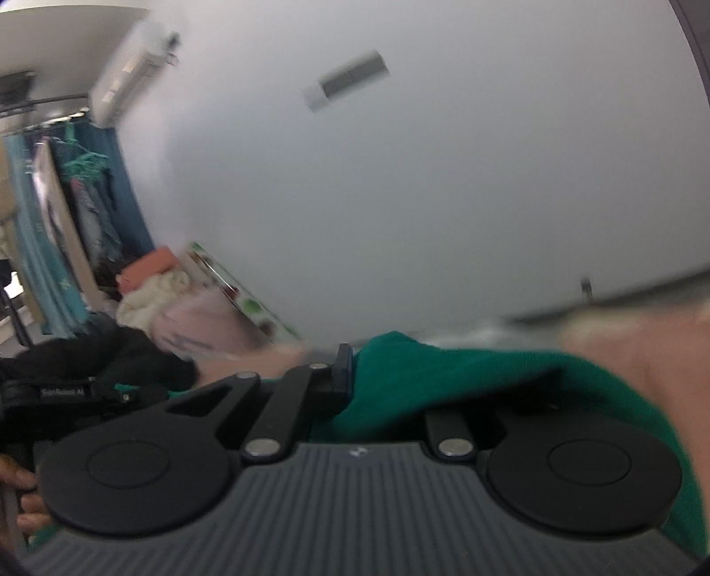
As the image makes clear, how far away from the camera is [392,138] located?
1138 millimetres

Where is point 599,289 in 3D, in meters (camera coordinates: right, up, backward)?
(0.980, -0.069, -1.079)

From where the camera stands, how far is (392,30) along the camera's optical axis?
960 millimetres

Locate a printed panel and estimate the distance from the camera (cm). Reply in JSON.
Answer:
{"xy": [254, 306], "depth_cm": 157.2}

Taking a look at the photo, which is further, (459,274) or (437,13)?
(459,274)

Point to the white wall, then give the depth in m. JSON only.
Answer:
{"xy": [399, 199], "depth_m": 1.226}

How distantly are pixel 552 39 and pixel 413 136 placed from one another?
2.232ft

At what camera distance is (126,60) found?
115.1 cm

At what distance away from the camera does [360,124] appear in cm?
115.1

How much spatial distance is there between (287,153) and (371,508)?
139.0 cm

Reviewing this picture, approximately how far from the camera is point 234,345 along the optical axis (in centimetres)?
149.0

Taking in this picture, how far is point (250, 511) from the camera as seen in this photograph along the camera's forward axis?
41 mm

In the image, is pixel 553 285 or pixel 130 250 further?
pixel 130 250

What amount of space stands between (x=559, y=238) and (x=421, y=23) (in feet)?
3.12

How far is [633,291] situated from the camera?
987mm

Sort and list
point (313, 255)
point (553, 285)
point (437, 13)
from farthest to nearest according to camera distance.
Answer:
point (313, 255) > point (553, 285) > point (437, 13)

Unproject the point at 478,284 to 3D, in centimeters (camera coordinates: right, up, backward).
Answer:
(47.8, -4.8, -125.8)

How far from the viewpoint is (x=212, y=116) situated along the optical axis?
1.32 m

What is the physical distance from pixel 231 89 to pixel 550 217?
4.701 ft
